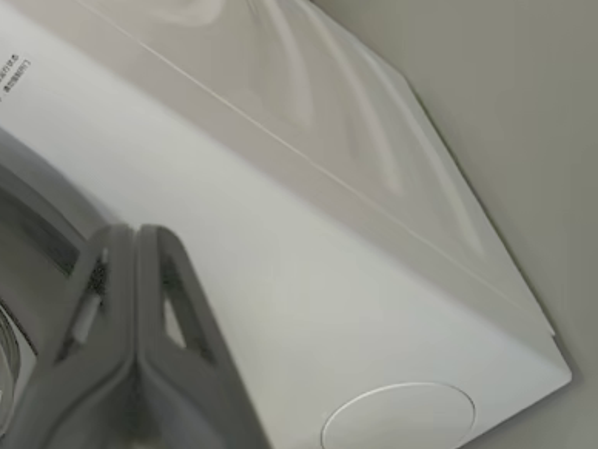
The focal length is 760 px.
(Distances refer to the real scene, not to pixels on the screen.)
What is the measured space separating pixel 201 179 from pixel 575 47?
18.07 inches

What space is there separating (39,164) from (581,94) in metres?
0.496

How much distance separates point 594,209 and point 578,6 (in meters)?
0.220

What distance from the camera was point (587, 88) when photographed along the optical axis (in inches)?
27.29

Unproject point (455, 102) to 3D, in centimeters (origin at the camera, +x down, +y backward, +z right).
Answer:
(-12.3, -80.0, 15.3)

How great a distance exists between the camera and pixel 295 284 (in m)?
0.458

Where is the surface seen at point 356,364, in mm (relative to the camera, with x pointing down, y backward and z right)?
(87, -511, 33)

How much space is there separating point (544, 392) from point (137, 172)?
0.322m

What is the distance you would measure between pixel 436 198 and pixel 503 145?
0.160 metres

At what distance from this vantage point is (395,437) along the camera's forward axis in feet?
1.854

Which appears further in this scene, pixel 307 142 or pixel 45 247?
pixel 307 142

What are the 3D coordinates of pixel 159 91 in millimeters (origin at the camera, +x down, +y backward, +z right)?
(-66, -373, -68)

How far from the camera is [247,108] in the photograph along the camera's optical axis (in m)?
0.439

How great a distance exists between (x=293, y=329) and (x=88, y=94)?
0.203 m

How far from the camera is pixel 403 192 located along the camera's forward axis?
0.548 m

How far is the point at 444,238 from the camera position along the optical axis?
0.544 metres

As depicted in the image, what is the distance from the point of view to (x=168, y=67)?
1.309 ft

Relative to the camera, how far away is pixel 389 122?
2.084 feet

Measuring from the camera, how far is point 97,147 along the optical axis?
0.374 m
